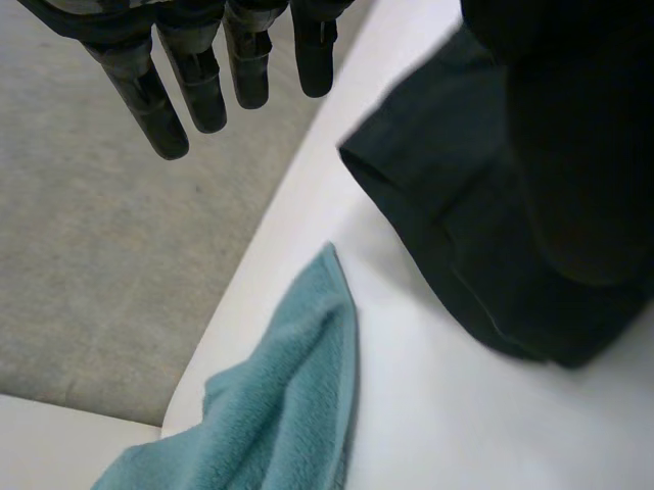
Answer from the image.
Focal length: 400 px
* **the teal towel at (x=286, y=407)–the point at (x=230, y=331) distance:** 29.4 cm
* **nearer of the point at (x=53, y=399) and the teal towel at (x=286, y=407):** the teal towel at (x=286, y=407)
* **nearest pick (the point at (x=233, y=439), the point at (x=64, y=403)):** the point at (x=233, y=439)
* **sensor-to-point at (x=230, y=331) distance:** 49.9 cm
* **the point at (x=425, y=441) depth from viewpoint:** 17.8 cm
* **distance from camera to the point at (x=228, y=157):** 55.5 cm
